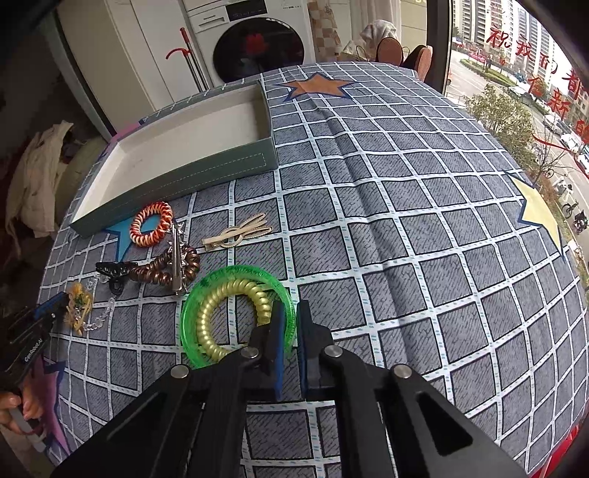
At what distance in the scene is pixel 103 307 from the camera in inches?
6.41

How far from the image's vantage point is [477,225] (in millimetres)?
143

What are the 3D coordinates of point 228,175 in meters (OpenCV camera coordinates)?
(-0.056, -0.071, 0.201)

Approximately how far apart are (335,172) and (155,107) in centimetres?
111.5

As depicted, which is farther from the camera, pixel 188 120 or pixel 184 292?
pixel 188 120

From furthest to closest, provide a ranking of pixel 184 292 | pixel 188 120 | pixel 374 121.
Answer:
1. pixel 188 120
2. pixel 374 121
3. pixel 184 292

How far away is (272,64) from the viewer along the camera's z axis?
92.6 centimetres

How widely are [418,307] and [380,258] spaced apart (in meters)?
0.04

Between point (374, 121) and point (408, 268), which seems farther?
point (374, 121)

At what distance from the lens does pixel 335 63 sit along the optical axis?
0.37 meters

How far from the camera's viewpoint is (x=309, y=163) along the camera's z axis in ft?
0.66

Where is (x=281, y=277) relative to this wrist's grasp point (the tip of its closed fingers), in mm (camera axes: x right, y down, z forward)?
(-6, -19, 21)

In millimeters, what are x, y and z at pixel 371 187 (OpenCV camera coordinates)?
(70, -53, 175)

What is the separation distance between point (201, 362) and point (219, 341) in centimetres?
2.0

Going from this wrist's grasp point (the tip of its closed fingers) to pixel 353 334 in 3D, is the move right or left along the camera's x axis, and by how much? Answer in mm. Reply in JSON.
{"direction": "right", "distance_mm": 37}

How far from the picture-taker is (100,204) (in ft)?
0.83

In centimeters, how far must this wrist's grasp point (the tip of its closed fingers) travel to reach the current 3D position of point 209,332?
5.5

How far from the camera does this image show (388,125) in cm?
22.5

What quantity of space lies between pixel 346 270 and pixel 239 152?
132mm

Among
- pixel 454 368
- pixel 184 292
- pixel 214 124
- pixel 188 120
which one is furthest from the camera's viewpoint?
pixel 188 120

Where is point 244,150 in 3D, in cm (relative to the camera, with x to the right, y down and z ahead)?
(-3.8, -8.7, 18.0)

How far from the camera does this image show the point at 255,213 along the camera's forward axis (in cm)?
18.3

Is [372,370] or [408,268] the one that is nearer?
[372,370]

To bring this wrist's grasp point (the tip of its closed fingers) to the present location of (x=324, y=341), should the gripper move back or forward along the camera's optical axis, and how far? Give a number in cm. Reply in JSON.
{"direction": "back", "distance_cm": 4.9}

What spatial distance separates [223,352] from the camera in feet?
0.41

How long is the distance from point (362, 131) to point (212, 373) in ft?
0.83

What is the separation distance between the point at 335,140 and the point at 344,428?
9.54 inches
